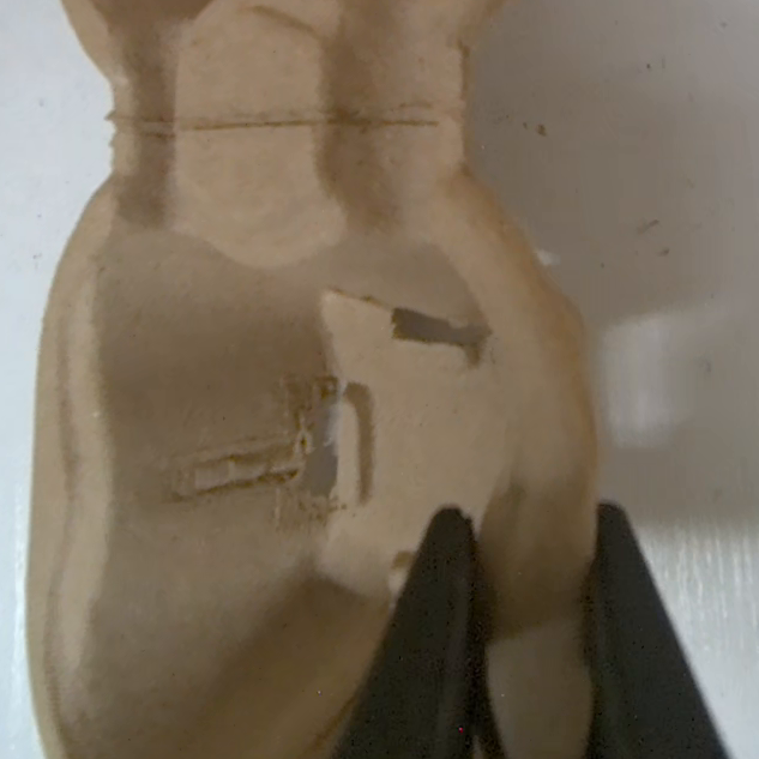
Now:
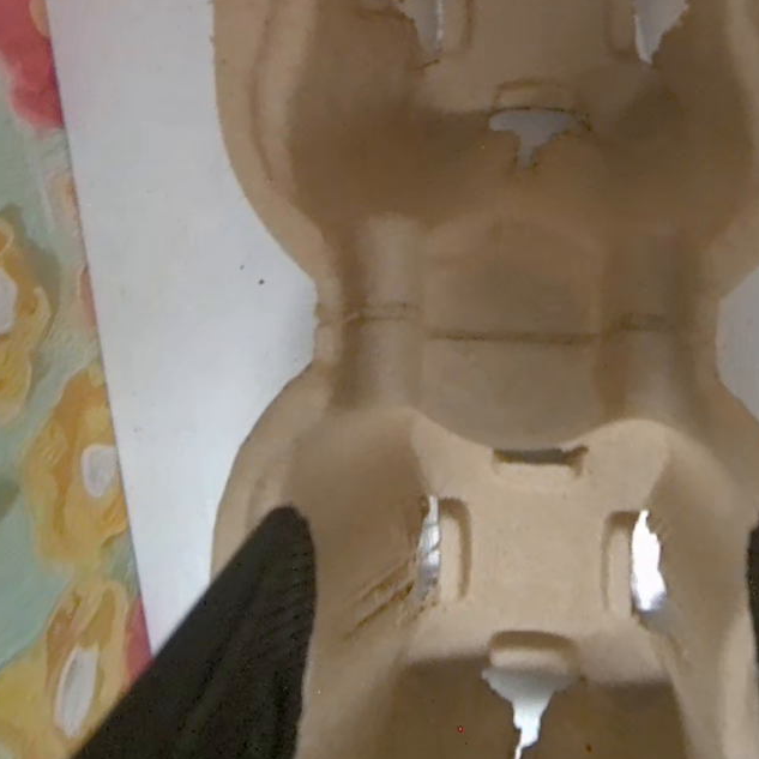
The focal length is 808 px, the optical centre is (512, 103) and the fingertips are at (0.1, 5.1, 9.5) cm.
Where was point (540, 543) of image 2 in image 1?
[435, 438]
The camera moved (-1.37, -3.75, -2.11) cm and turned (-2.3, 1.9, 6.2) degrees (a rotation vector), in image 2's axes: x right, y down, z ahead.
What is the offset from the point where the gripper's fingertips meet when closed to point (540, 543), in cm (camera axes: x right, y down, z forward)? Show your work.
In image 1: (435, 438)
Lens distortion: small
Without the rotation = (435, 438) rotated by (2.3, -1.9, -6.2) degrees = (444, 409)
Shift in y = 409 − 543 = -134 px
Pixels from centre = 409 − 103 = 306 px
Depth = (focal length × move down − pixels from centre × move ahead) / shift = (808 × (-3.75) − 306 × (-2.11)) / (-134) = (-3030 − (-645.66)) / (-134) = -2384.34 / (-134) = 17.8 cm
Right of the camera ≈ 0.6 cm
Down from the camera ≈ 9.1 cm
Offset = (right, down, depth) − fingertips = (0.6, 9.1, 17.8) − (0.1, 5.1, 9.5) = (0.5, 4.0, 8.3) cm
Between the fingers? no
